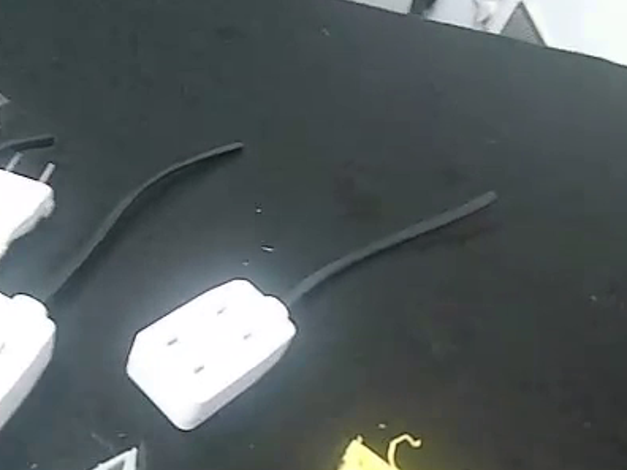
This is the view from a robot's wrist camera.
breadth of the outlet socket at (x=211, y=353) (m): 0.032
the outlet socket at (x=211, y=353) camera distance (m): 0.216
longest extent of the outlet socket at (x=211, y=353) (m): 0.055
